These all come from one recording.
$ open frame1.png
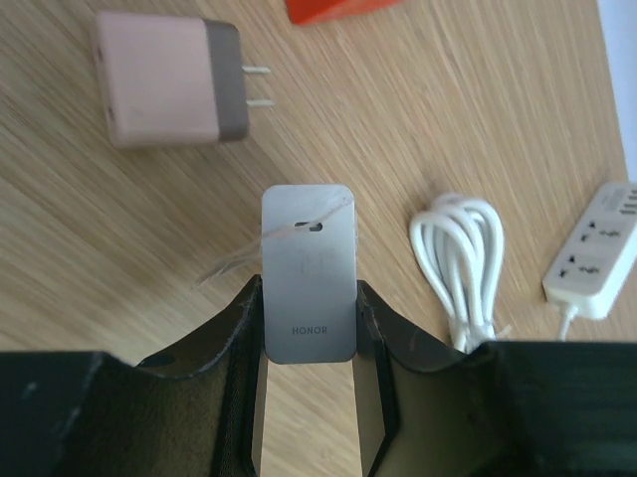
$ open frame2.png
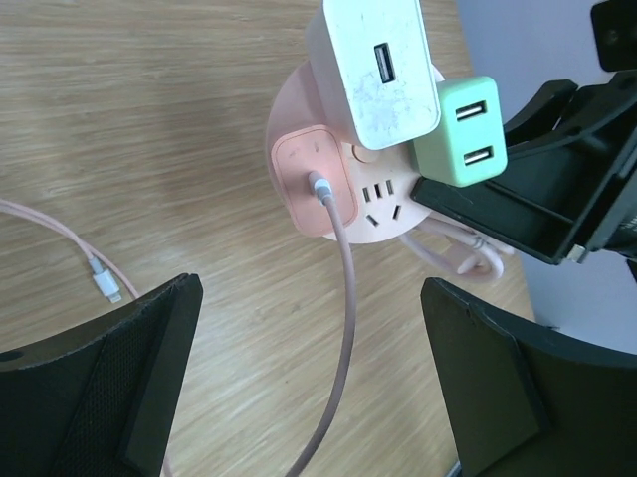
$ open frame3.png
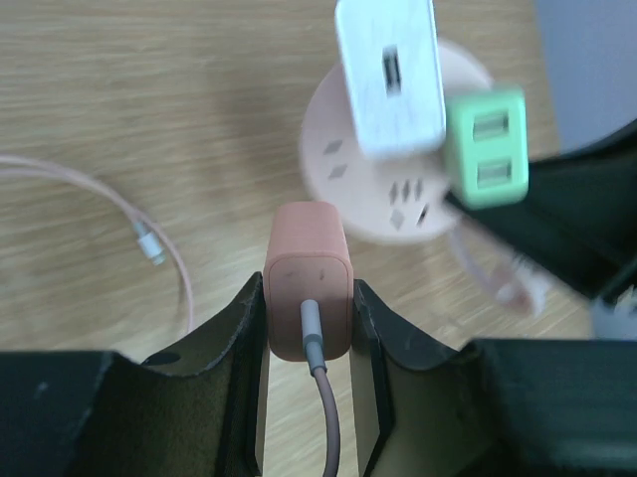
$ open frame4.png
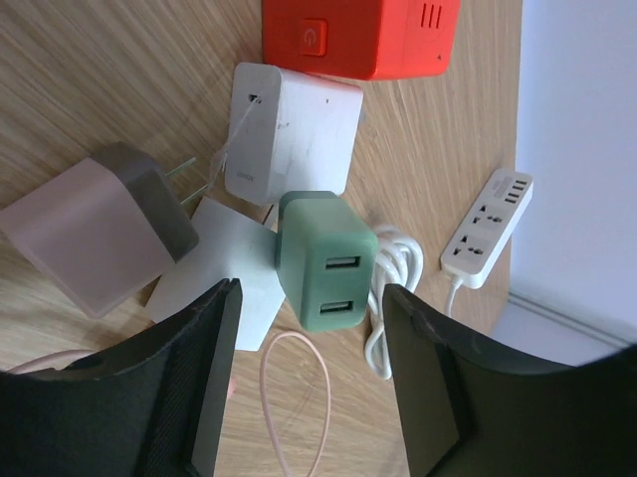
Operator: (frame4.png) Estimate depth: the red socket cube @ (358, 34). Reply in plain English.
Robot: Estimated at 132 mm.
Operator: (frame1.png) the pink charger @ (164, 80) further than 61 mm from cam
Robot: Yes.
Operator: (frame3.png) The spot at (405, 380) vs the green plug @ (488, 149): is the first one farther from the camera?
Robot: No.
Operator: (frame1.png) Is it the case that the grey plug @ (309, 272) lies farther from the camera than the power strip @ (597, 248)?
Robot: No.
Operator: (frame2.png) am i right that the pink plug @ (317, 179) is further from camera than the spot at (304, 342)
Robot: No.
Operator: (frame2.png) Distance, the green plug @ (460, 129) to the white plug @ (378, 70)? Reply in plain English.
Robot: About 43 mm, straight-line.
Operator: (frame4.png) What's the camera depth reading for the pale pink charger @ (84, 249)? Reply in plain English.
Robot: It's roughly 113 mm from the lens.
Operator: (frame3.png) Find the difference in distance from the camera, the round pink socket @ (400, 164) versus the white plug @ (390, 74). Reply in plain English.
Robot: Something like 57 mm.
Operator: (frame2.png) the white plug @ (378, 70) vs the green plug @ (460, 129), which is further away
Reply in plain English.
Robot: The green plug lies farther out.
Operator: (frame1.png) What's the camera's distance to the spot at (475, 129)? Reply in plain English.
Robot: About 269 mm.
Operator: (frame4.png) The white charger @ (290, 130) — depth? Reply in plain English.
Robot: The depth is 156 mm.
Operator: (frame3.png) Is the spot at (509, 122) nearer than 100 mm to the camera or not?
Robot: No.
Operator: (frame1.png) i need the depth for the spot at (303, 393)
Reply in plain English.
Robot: Maybe 211 mm.
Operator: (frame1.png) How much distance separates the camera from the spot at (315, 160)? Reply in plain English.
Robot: That's 194 mm.
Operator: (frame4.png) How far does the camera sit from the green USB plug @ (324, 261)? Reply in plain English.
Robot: Maybe 127 mm.
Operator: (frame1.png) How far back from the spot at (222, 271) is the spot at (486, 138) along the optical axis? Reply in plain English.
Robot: I'd say 104 mm.
